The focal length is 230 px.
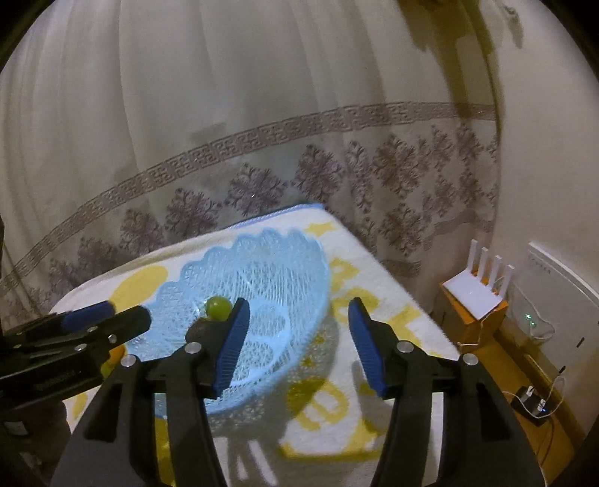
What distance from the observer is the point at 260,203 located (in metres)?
0.522

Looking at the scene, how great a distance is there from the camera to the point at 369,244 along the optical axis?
1.682 feet

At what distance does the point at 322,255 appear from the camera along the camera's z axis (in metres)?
0.206

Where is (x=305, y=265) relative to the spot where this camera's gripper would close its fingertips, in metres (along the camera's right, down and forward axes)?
(0.007, -0.017, 0.102)

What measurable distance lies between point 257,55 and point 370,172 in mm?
351

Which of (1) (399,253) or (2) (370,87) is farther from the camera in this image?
(1) (399,253)

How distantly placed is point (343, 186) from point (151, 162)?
1.451ft

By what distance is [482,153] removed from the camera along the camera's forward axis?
0.518 metres

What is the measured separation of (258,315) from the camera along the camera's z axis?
0.234m

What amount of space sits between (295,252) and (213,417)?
181mm

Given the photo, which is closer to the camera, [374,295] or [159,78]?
[374,295]

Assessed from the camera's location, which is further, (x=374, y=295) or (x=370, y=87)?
(x=370, y=87)

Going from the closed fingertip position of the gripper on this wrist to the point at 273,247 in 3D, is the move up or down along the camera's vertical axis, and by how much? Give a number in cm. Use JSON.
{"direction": "up", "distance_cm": 3.5}

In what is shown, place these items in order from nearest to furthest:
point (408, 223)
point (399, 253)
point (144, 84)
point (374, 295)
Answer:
1. point (374, 295)
2. point (144, 84)
3. point (408, 223)
4. point (399, 253)

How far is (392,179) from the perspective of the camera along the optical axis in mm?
474

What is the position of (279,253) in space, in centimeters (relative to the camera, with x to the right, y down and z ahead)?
(-2.0, 0.9, 25.7)

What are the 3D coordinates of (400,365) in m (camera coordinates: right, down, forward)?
(0.036, 0.042, 0.068)

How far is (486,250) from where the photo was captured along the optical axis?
0.631m

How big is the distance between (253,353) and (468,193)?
0.841 m

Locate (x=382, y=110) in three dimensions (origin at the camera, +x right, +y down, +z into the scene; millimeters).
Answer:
(174, -276, 390)

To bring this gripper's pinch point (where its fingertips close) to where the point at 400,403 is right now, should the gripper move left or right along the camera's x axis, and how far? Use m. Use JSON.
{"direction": "right", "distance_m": 0.028}

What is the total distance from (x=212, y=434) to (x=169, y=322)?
0.444 ft

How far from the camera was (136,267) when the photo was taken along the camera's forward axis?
0.421 metres

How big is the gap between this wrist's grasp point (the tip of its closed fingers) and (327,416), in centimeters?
8.7

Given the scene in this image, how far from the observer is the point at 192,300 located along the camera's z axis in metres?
0.250

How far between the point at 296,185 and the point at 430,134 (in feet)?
1.384

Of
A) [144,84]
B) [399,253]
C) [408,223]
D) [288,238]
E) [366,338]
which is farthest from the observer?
[399,253]
